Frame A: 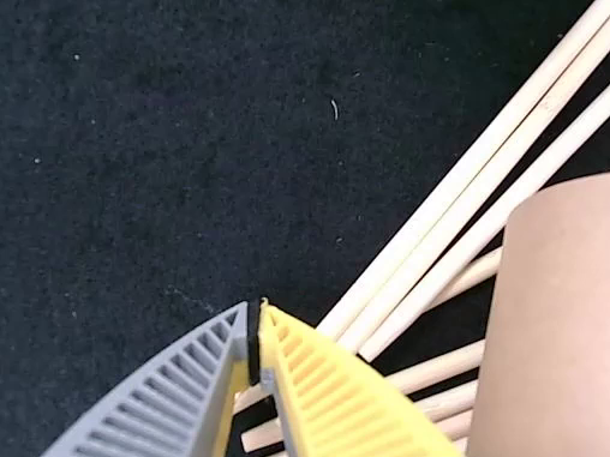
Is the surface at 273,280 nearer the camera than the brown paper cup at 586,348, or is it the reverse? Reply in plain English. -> Looks like the brown paper cup at 586,348.
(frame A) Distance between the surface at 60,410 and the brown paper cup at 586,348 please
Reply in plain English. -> Roughly 112 millimeters in a straight line.
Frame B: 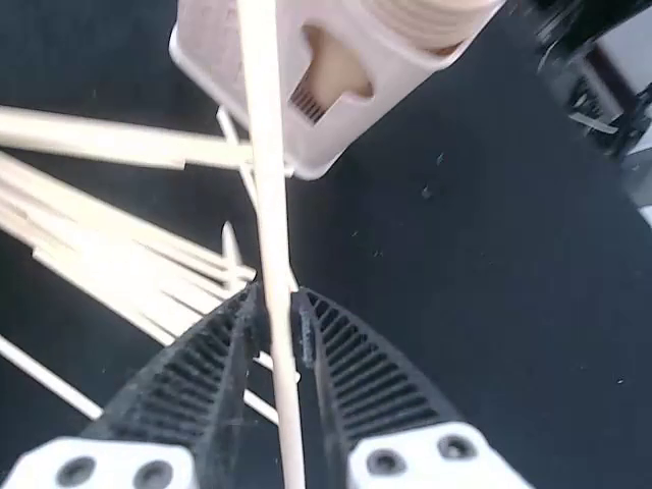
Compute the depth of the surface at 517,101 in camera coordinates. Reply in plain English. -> I'd say 435 millimeters.
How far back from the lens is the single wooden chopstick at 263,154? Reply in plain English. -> I'd estimate 116 millimeters.
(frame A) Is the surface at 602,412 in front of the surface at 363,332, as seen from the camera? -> yes
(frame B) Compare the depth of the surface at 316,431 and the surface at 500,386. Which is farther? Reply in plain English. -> The surface at 500,386 is farther.
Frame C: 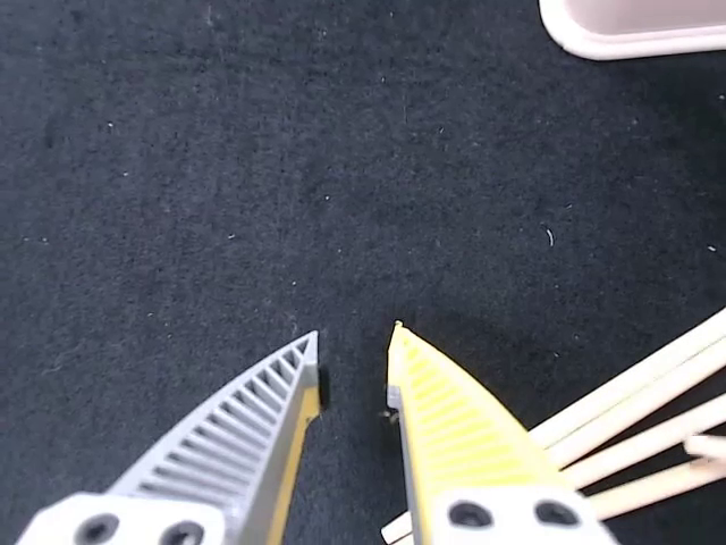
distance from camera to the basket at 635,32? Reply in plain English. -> It's 152 millimeters away.
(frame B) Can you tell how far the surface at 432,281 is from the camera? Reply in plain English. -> 363 millimeters from the camera.
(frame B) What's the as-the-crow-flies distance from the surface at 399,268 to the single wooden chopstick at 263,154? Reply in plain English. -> Just about 255 millimeters.
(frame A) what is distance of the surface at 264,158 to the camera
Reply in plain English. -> I'd estimate 137 millimeters.
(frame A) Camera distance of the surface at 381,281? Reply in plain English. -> 134 millimeters, roughly.
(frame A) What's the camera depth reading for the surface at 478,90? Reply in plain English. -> About 145 millimeters from the camera.
